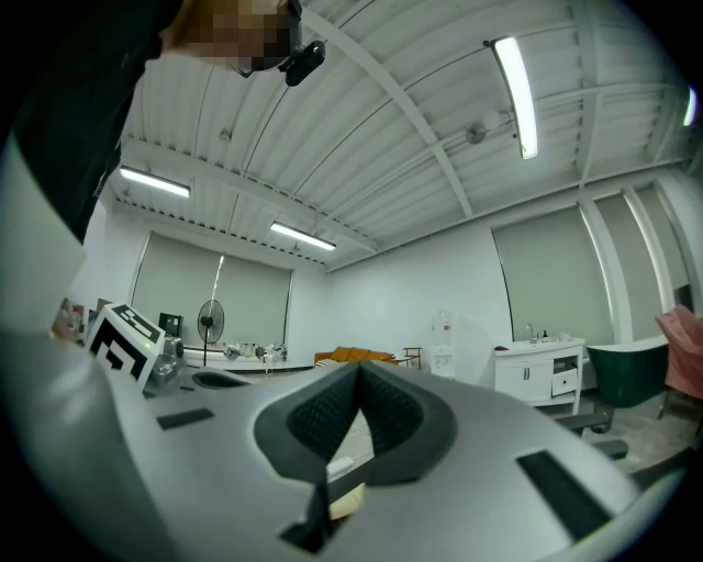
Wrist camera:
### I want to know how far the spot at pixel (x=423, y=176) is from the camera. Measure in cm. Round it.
That's 186 centimetres.

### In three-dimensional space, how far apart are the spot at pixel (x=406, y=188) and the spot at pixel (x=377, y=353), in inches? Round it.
About 112 inches, straight-line.

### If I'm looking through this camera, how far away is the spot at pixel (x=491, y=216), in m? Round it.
Maybe 2.16 metres.

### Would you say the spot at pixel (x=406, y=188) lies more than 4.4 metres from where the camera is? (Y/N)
N

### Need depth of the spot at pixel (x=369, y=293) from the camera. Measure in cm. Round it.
371 centimetres.

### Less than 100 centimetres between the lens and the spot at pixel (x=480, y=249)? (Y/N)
N

